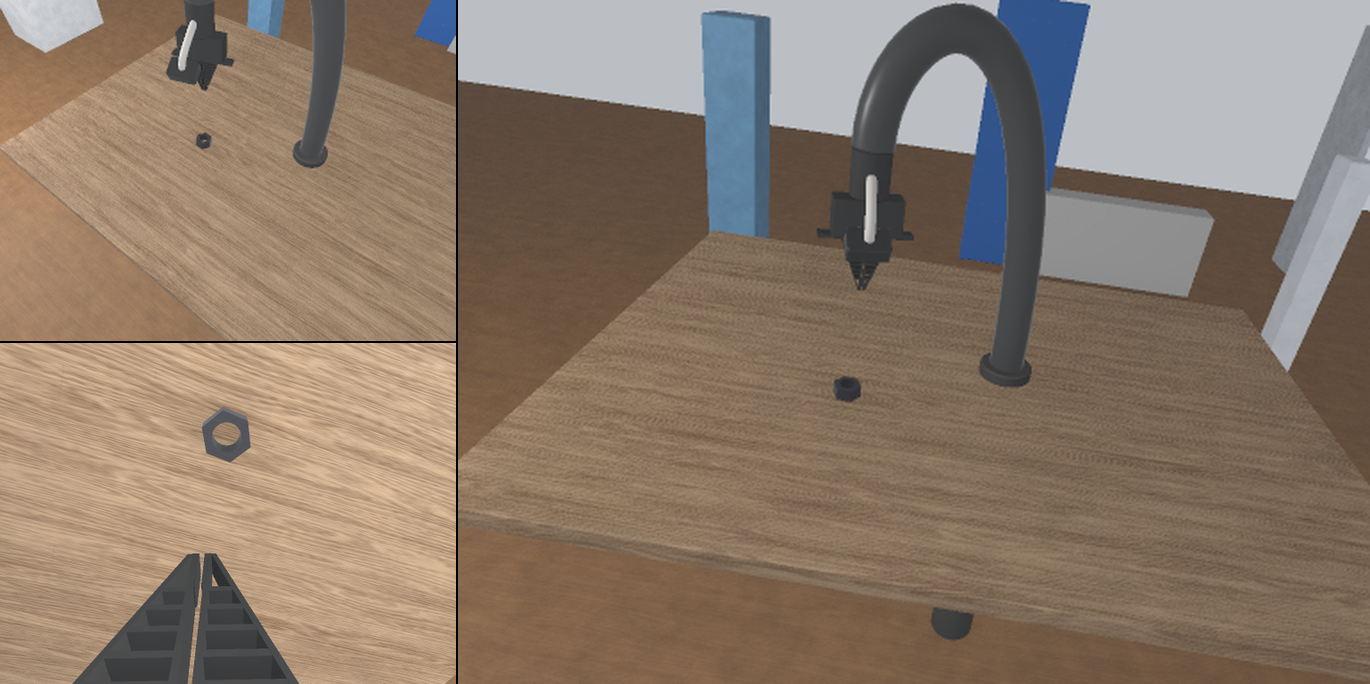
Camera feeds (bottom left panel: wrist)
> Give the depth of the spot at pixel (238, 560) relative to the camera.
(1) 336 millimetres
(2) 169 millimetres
1
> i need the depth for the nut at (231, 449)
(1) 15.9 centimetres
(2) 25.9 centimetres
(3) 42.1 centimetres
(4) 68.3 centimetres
2
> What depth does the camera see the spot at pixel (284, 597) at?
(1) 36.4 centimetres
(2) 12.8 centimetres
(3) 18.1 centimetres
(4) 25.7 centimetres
1
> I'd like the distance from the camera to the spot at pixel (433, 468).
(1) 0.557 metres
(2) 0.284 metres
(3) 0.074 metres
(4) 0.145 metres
2
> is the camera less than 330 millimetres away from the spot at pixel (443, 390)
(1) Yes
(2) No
1
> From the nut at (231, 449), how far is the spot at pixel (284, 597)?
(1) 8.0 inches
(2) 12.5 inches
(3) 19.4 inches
1
